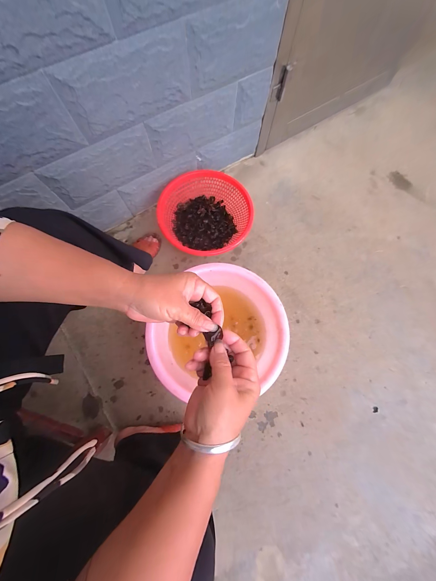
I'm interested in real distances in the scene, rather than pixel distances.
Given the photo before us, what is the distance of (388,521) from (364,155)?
3.969 feet

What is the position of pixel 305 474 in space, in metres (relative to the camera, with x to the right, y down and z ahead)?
(0.244, 0.515, 0.579)

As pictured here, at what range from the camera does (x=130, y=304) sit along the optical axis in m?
0.222

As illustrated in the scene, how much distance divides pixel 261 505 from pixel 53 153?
1005 millimetres

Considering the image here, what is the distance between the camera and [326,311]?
27.08 inches

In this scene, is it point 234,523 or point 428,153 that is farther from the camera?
point 428,153

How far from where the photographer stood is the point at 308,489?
569 millimetres

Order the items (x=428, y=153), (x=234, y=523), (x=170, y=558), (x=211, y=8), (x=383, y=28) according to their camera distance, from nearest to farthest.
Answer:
1. (x=170, y=558)
2. (x=211, y=8)
3. (x=234, y=523)
4. (x=383, y=28)
5. (x=428, y=153)

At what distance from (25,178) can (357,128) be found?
1.161m

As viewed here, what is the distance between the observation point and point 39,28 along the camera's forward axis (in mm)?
308

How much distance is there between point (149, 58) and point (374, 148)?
0.893 meters

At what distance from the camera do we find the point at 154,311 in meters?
0.218

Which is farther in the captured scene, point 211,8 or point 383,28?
point 383,28

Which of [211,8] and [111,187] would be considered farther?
[111,187]

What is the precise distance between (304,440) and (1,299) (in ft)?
2.452

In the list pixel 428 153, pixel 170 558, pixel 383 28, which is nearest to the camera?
pixel 170 558

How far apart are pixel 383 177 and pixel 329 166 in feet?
0.725

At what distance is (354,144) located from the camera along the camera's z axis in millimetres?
839

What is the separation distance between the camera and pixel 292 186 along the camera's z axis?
0.790m

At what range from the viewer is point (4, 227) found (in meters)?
0.202

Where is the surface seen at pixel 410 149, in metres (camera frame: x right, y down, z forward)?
(0.769, -0.565, 0.827)

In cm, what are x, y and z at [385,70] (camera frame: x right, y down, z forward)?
(66.7, -87.7, 82.3)

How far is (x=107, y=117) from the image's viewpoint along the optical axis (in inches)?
17.72
